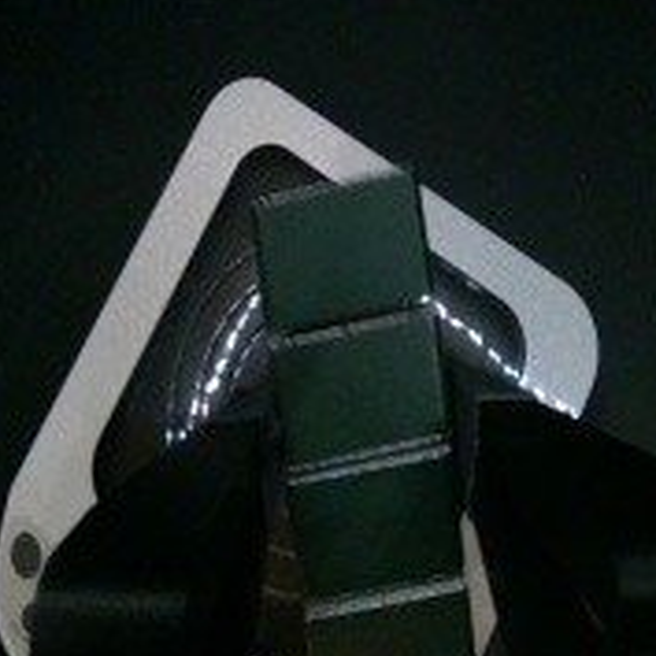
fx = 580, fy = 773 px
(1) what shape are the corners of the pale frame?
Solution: rounded
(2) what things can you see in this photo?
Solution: green blocks in a row, a pale-framed dark panel, black gripper fingers
(3) For this photo, is the surface at (531, 190) or the surface at (16, 164) closer to the camera?
Solution: The surface at (531, 190)
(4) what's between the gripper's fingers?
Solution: a row of dark green blocks
(5) What's the depth of the surface at (294, 179) in this frame? Roughly is fine.
Solution: 21 cm
(6) Say whether the surface at (79, 505) is located less than 40 cm from the camera that shot this. Reply YES or NO.
Solution: YES
(7) The surface at (79, 290) and the point near (124, 446): which is further from the camera?
Solution: The surface at (79, 290)
